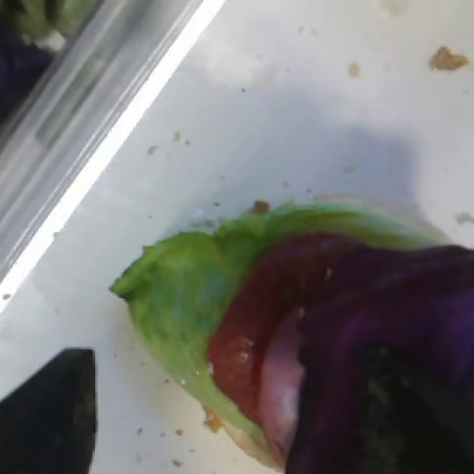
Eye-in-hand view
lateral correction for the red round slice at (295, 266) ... right
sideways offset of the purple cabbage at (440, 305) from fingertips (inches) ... 1.7 to the right
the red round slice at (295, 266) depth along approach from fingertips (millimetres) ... 43
